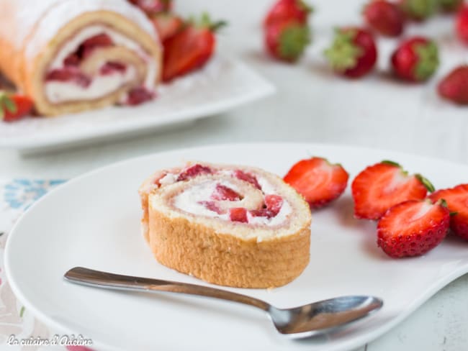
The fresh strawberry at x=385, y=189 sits 520mm from the camera.
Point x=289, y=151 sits 573mm from the camera.
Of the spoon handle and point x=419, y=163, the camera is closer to the spoon handle.
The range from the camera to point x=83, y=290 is 457mm.
